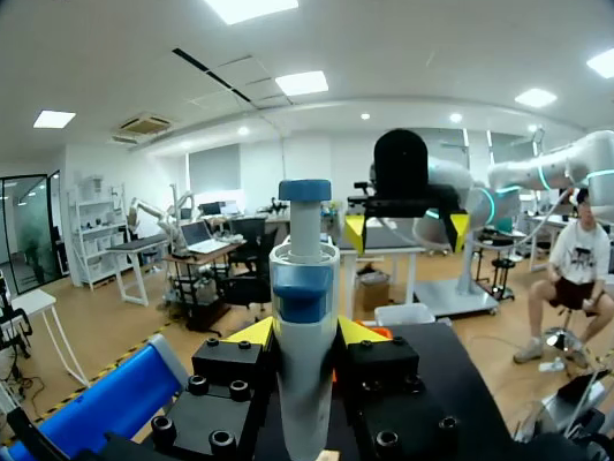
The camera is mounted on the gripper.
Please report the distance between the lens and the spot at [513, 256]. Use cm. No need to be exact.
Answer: Approximately 304 centimeters.
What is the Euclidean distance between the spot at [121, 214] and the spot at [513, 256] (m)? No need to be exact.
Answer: The distance is about 7.23 meters.
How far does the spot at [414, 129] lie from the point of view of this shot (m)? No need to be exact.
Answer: It's roughly 4.73 meters from the lens.
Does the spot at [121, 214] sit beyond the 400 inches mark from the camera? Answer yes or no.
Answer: no
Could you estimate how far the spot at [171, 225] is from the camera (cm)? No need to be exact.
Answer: It's about 246 centimeters away.
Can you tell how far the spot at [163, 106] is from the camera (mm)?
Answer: Roughly 2673 millimeters from the viewpoint.
